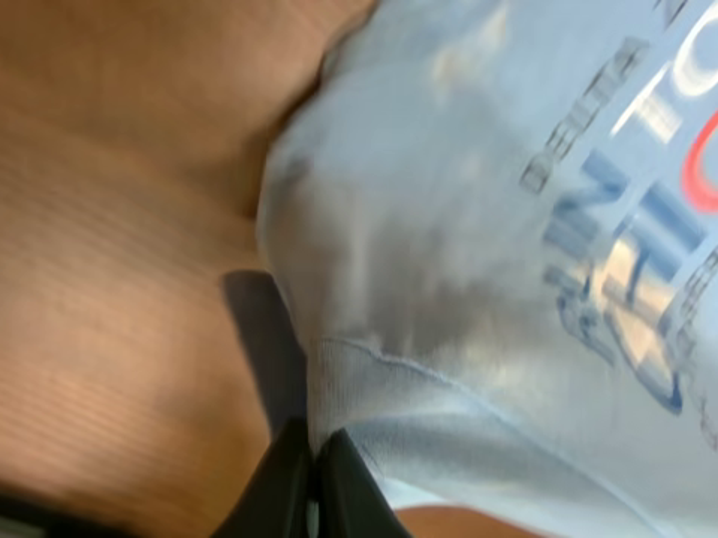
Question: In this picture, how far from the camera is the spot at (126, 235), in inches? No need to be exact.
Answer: 8

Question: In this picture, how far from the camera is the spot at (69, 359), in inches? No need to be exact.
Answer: 9

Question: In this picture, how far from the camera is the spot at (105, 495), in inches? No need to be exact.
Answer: 10

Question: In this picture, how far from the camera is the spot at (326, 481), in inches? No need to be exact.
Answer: 3

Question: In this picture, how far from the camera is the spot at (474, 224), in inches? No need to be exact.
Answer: 10

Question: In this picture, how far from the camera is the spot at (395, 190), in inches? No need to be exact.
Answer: 9

